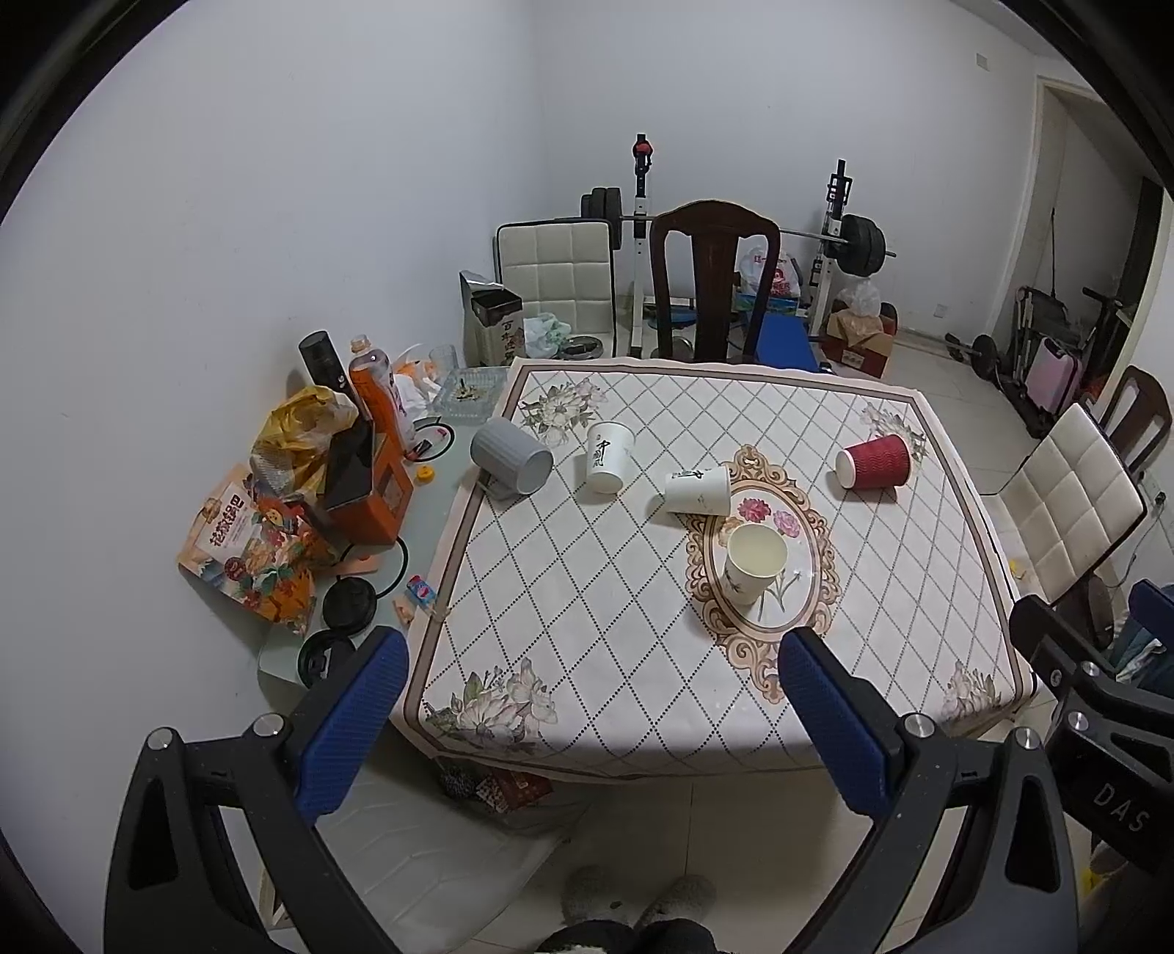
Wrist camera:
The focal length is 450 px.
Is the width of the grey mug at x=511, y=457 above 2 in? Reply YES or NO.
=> YES.
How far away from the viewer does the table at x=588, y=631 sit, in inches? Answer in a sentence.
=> Along the camera's viewing axis, the table at x=588, y=631 is 21.0 in out.
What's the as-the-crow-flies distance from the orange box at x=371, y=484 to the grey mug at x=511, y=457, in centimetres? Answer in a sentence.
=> In the real scene, the orange box at x=371, y=484 and the grey mug at x=511, y=457 are separated by 20.0 cm, point to point.
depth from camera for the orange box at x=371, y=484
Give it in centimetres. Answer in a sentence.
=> The camera sees the orange box at x=371, y=484 at a depth of 53.5 cm.
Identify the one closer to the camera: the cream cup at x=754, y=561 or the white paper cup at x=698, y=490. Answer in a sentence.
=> For the cream cup at x=754, y=561 versus the white paper cup at x=698, y=490, closer to the camera is the cream cup.
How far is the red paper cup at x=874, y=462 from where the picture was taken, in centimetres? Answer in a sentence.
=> From the viewpoint of this photo, the red paper cup at x=874, y=462 is 60.1 cm away.
